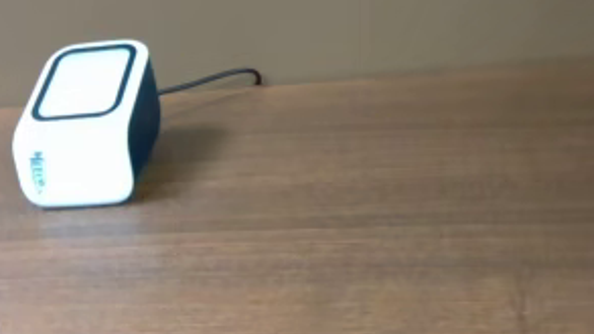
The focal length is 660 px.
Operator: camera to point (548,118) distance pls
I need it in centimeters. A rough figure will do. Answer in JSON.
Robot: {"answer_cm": 52}
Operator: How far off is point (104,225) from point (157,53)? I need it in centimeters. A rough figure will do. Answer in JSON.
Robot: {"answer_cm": 23}
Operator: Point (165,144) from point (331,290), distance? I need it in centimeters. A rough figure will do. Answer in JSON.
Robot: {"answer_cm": 25}
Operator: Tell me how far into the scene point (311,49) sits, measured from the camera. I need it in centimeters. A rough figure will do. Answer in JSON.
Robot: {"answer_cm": 63}
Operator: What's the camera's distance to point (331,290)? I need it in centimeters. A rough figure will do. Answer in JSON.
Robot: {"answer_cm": 39}
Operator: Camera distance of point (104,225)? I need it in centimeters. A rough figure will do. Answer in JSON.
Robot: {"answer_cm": 48}
